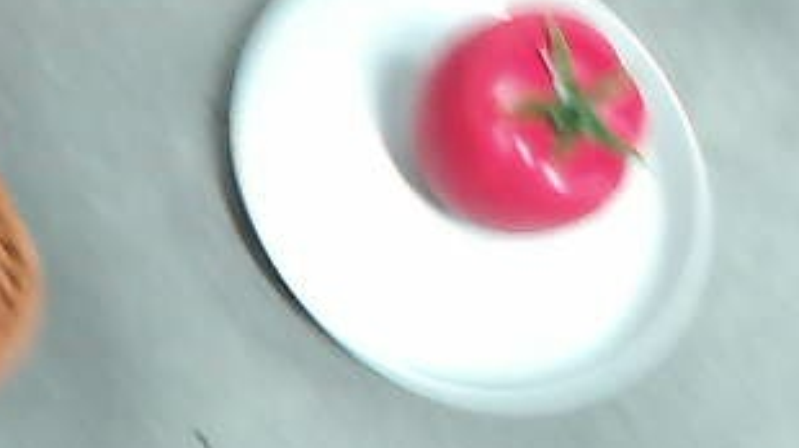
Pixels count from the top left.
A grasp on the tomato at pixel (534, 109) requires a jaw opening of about 8cm.
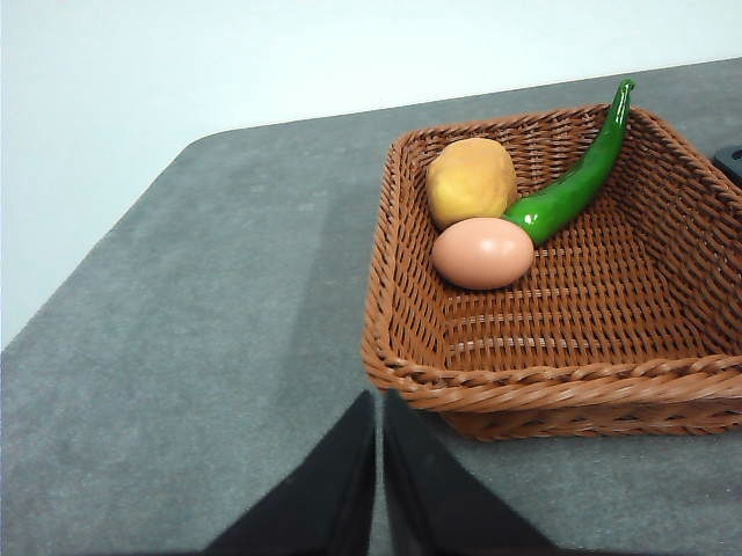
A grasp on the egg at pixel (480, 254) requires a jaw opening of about 4cm.
